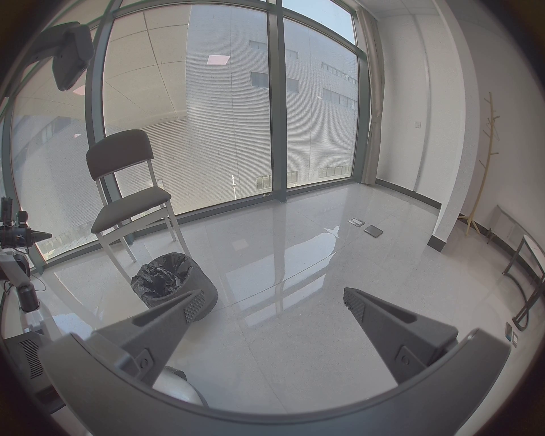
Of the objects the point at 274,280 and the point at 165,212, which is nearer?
the point at 165,212

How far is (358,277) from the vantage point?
0.675m

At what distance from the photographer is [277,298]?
24.35 inches

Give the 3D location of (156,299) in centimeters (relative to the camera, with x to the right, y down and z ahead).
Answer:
(-37.2, 26.2, 35.8)

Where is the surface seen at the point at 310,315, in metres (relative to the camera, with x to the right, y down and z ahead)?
(0.159, 0.412, 0.539)

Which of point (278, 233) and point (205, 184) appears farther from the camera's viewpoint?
point (205, 184)

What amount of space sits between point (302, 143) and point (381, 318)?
173.0 centimetres

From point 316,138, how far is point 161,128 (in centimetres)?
156.6

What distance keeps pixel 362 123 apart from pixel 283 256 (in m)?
2.258

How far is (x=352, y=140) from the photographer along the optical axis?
1.902 m

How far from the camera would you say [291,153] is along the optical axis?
4.943 feet

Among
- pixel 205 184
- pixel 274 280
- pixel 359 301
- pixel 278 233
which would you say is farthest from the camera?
pixel 205 184

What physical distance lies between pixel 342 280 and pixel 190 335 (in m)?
0.750

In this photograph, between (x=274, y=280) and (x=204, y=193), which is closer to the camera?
(x=274, y=280)

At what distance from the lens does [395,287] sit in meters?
0.583

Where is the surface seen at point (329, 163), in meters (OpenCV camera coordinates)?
(0.779, -0.738, 1.853)

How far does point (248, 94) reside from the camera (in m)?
1.052

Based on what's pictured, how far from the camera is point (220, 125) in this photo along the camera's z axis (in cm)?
107.3

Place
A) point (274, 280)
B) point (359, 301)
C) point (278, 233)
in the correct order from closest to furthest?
1. point (359, 301)
2. point (274, 280)
3. point (278, 233)

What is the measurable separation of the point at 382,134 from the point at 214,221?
2618 mm

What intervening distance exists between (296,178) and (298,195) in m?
0.200

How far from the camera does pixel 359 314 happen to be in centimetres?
7.3

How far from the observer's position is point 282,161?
4.374 ft
